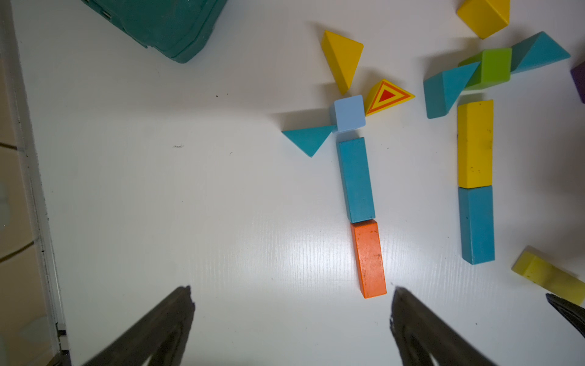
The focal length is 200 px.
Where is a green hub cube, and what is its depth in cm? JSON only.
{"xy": [492, 73], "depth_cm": 20.6}
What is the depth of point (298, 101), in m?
0.23
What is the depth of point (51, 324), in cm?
28.6
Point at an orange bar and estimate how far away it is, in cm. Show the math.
Pixel: (364, 230)
Opposite edges: (363, 221), (374, 296)
Size in the image = √((374 − 363)² + (296 − 221)²) = 76 px
Physical size ≈ 9.2 cm
Depth = focal length × physical size ÷ size in the image = 200 × 9.2 ÷ 76 = 24.2 cm
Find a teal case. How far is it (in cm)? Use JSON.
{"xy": [169, 26], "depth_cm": 17.6}
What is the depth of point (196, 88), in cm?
23.2
